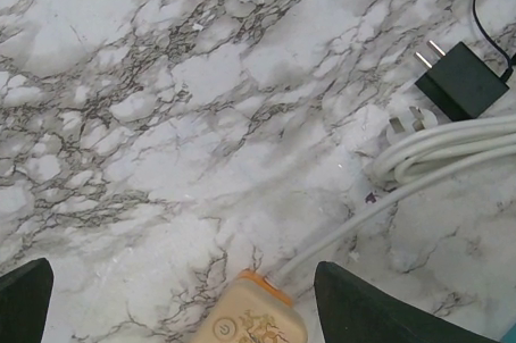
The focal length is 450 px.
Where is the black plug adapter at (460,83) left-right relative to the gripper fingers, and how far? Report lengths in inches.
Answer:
Close to 7.5 inches to the right.
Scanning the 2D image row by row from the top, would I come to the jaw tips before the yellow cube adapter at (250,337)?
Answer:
Yep.
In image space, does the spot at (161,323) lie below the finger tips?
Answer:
Yep.
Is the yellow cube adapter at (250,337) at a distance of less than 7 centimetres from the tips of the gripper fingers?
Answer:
Nope.
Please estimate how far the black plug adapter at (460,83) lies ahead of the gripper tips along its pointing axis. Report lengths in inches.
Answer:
Estimated 7.4 inches.
